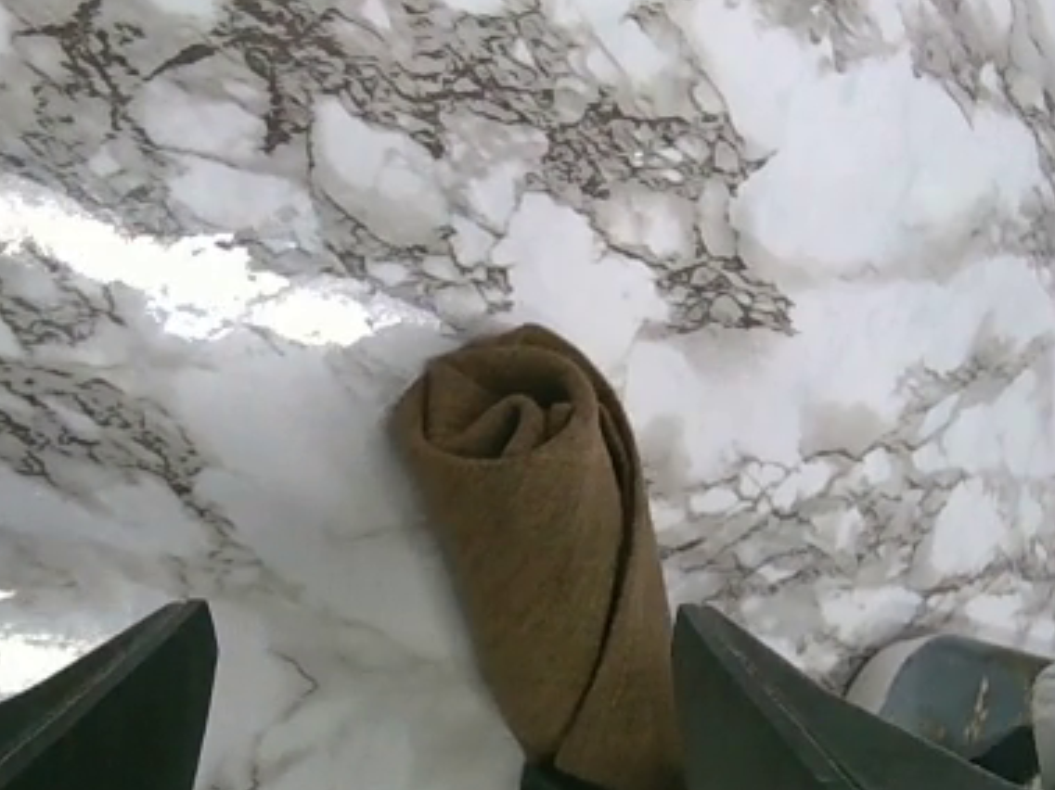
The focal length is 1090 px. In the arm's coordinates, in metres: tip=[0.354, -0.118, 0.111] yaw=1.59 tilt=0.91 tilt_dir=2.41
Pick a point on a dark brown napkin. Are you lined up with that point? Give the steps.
Dark brown napkin: pixel (513, 438)
Where the gripper would land if lowered vertically: (144, 495)
Error right in the picture ≈ 0.076 m
Error up in the picture ≈ 0.005 m
Picture right, in the arm's axes = (cos(yaw), sin(yaw)) = (cos(1.59), sin(1.59)) = (-0.019, 1.000)
Picture up, in the arm's axes = (-sin(yaw), cos(yaw)) = (-1.000, -0.019)
Move = error right × picture right + error up × picture up = 0.076 × (-0.019, 1.000) + 0.005 × (-1.000, -0.019) = (-0.006, 0.076) m
Goal = tip + move = (0.354, -0.118) + (-0.006, 0.076) = (0.348, -0.042) m
Length of the move = √((-0.006)² + 0.076²) = 0.076 m
Lined up (within 0.02 m)? 0.076 ≥ 0.02, so no
